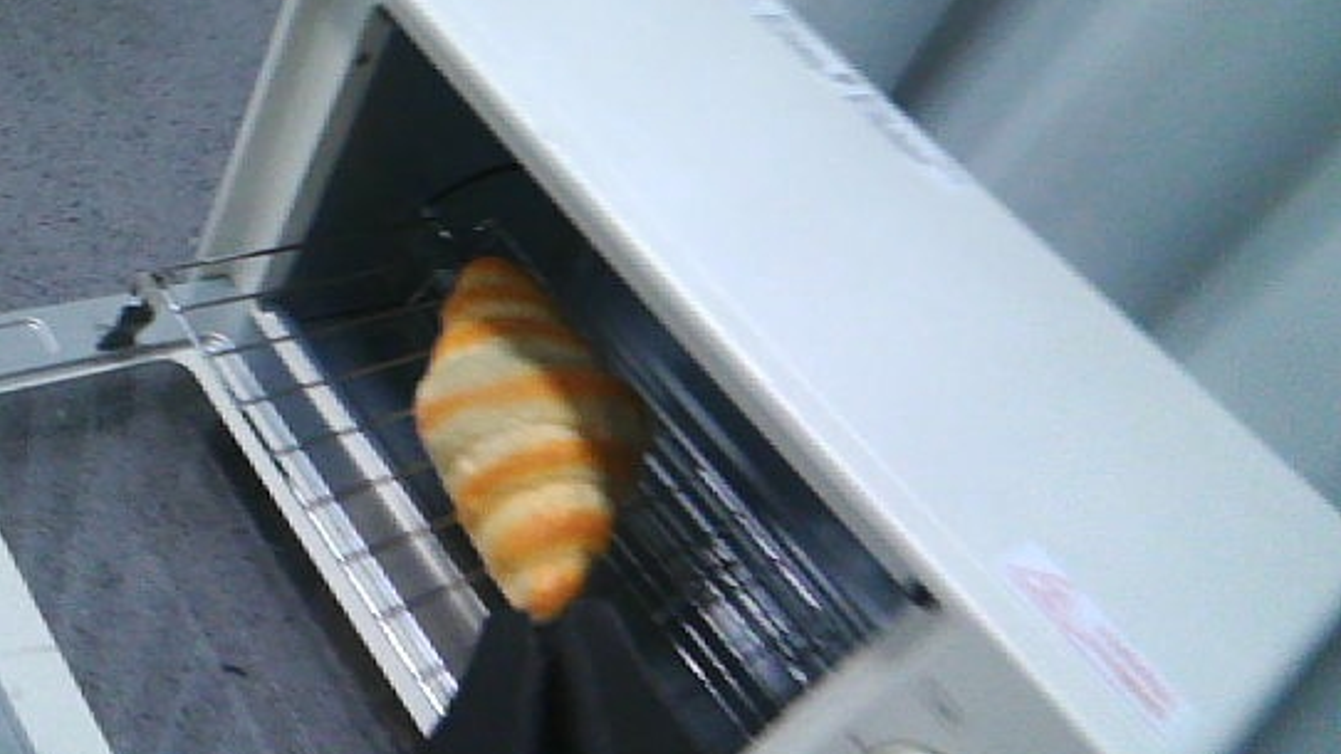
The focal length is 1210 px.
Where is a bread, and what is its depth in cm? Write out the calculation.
Location: (533, 433)
Edge pixels: (436, 344), (610, 540)
Size in pixels = sqrt((610 - 436)**2 + (540 - 344)**2) = 262 px
Physical size ~ 9.1 cm
Distance = focal length * physical size / size in pixels = 1210 * 9.1 / 262 = 42.0 cm
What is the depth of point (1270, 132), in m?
0.503
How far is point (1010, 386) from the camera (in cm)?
36.5
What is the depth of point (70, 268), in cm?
52.3
